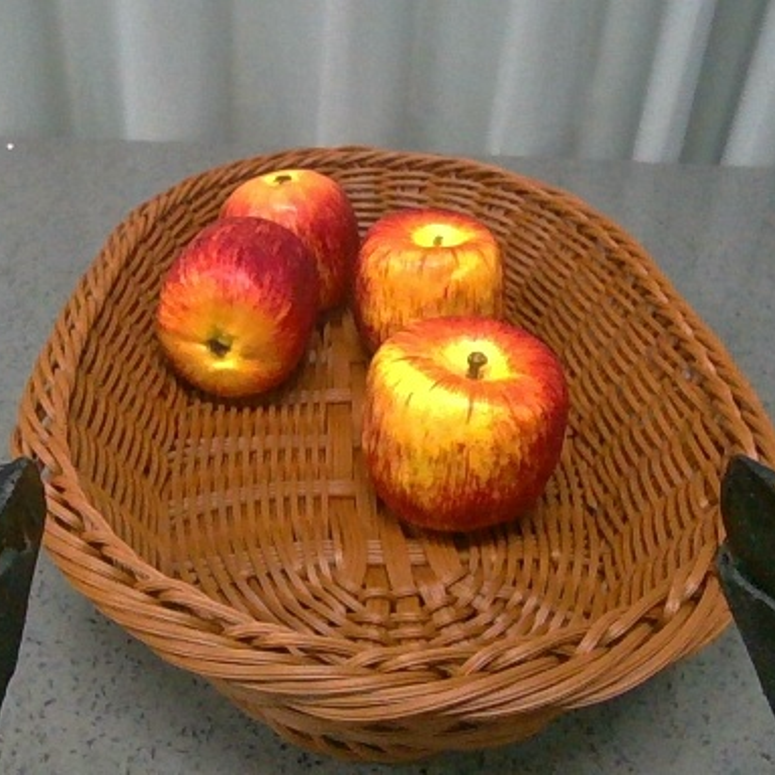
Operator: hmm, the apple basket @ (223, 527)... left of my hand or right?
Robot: left
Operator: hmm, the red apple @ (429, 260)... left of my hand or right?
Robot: right
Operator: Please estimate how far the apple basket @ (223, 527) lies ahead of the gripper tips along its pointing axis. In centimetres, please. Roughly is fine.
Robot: 13
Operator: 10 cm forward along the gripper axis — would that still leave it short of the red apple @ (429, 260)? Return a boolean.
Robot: true
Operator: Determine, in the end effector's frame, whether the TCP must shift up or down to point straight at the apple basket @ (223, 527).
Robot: down
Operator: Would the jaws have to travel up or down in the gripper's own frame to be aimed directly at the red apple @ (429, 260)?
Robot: down
